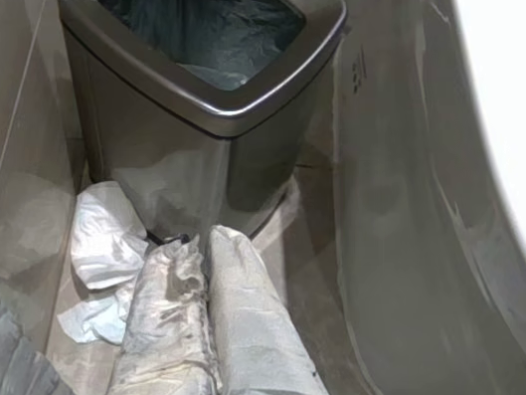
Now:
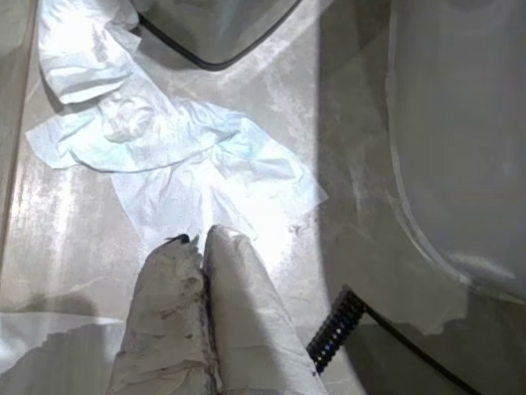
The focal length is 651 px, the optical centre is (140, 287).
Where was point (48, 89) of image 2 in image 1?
[77, 280]
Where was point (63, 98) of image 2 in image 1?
[89, 284]
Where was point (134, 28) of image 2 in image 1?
[144, 238]
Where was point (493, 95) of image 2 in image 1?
[406, 269]
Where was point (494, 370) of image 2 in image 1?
out of view
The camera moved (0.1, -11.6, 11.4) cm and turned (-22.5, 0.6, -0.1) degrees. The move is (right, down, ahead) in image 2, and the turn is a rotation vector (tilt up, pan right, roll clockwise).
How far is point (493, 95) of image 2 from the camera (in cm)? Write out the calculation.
In image 1: (406, 269)
Lens distortion: small
Without the rotation = (406, 269) rotated by (22.5, -0.6, 0.1) degrees = (423, -3)
Parallax in y = -3 - 95 = -98 px
Pixels from centre = -3 - 287 = -290 px
Depth = (focal length × move down - pixels from centre × move ahead) / parallax = (651 × (-11.6) - (-290) × 11.4) / (-98) = (-7551.6 - (-3306)) / (-98) = -4245.6 / (-98) = 43.3 cm
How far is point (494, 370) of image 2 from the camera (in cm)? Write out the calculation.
In image 1: out of view, so can't triangulate
Depth ≈ 59.9 cm
